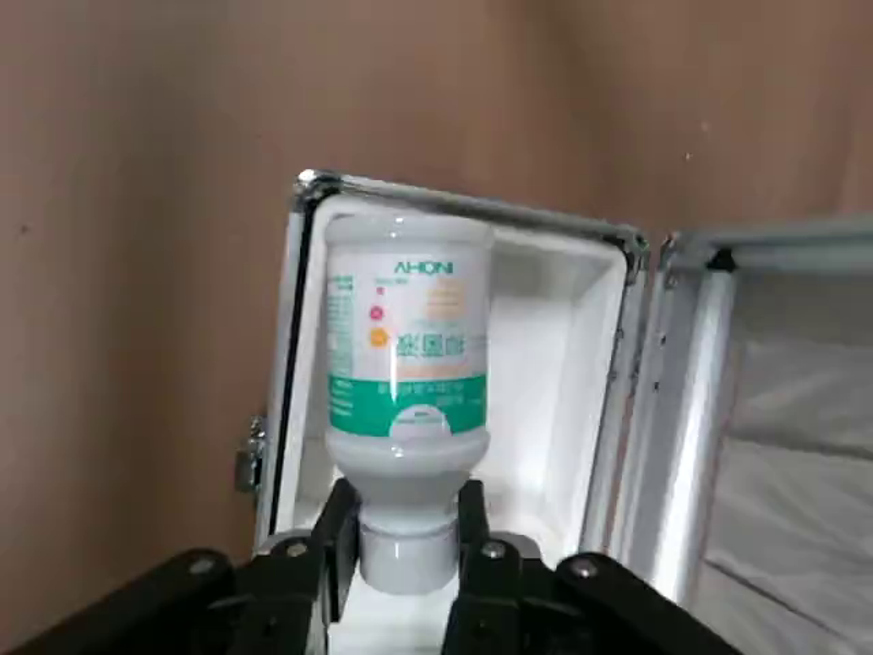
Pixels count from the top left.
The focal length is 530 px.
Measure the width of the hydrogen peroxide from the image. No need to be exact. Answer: 41 millimetres
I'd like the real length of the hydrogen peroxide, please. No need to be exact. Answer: 97 millimetres
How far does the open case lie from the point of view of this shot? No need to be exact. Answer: 281 millimetres
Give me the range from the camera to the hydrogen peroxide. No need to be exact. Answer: 128 millimetres
